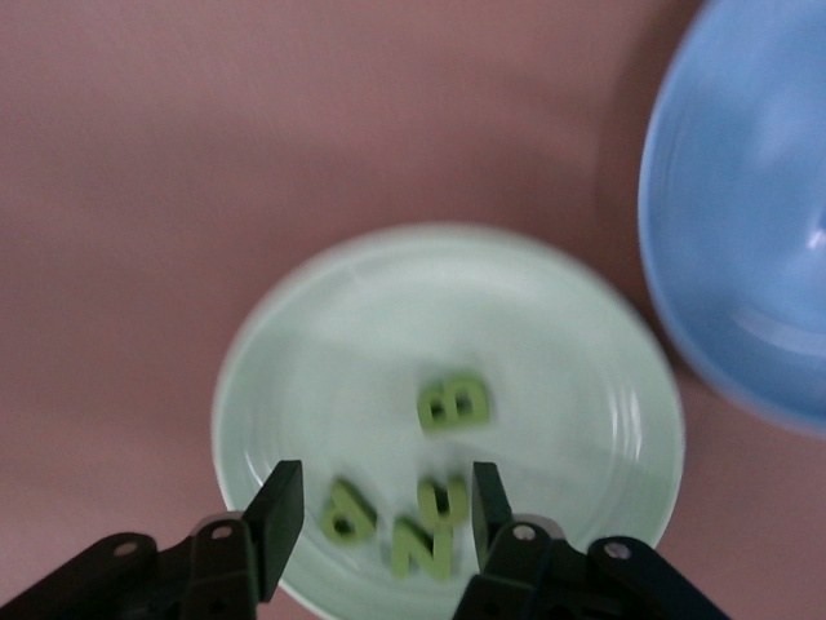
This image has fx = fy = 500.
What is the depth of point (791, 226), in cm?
19.9
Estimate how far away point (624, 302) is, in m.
0.22
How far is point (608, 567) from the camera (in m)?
0.10
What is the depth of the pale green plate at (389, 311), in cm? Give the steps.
True size ≈ 19.2 cm
Opposite edges: (223, 492), (653, 340)
Apparent size = √((653 - 223)² + (492 - 340)²) = 456 px
Depth = focal length × true size / apparent size = 500 × 19.2 / 456 = 21.1 cm
